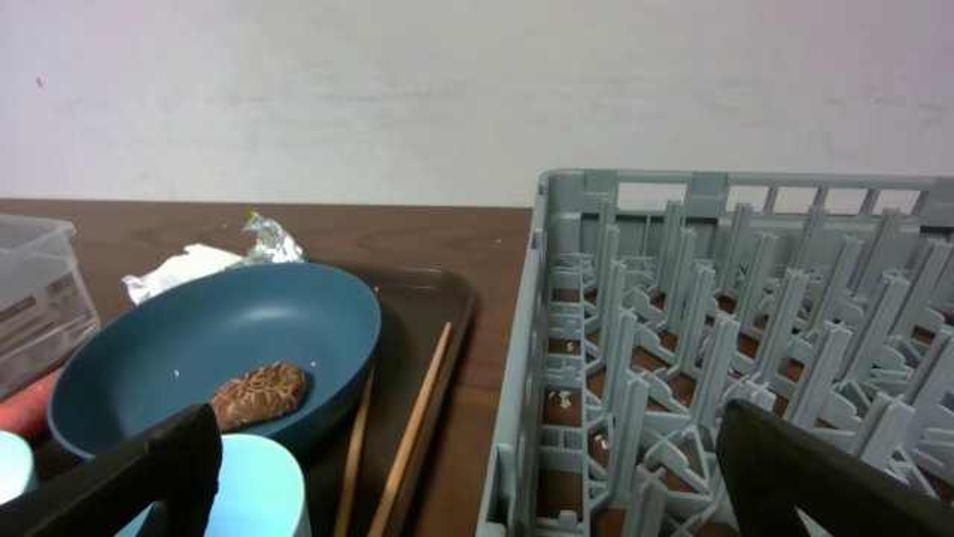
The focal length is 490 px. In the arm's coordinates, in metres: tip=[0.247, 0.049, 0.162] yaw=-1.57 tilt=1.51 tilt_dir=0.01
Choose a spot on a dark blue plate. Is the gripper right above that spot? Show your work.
Dark blue plate: pixel (249, 318)
Where the gripper would land: below the image
Error right in the image ≈ -0.199 m
Error up in the image ≈ 0.265 m
Image right, in the arm's axes = (cos(yaw), sin(yaw)) = (cos(-1.57), sin(-1.57)) = (0.001, -1.000)
Image up, in the arm's axes = (-sin(yaw), cos(yaw)) = (1.000, 0.001)
Move = error right × image right + error up × image up = -0.199 × (0.001, -1.000) + 0.265 × (1.000, 0.001) = (0.265, 0.199) m
New position = tip + move = (0.247, 0.049) + (0.265, 0.199) = (0.512, 0.248) m
Distance to move = √(0.265² + 0.199²) = 0.331 m
Lined up (within 0.02 m)? 0.331 ≥ 0.02, so no
